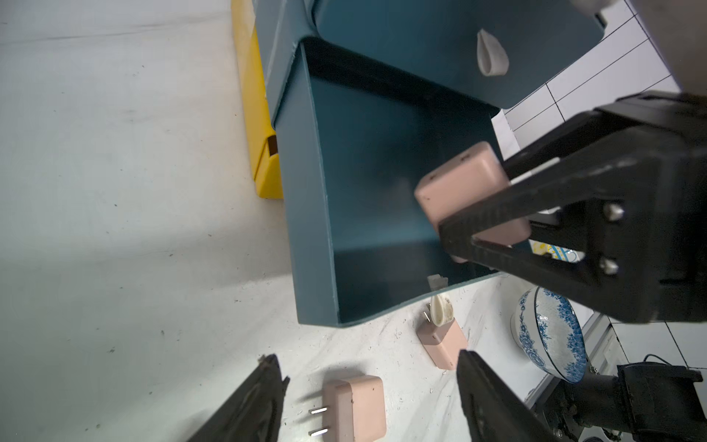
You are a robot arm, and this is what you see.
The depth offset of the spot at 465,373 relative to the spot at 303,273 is -0.042 meters.
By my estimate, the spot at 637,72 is 0.508 meters from the camera.
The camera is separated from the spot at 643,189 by 0.080 meters.
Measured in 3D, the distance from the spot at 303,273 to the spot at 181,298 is 0.116 meters.
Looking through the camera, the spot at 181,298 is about 0.176 meters away.
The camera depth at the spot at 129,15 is 0.220 meters.
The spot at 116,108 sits 0.192 meters from the camera.
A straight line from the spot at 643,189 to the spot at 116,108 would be 0.311 meters long.
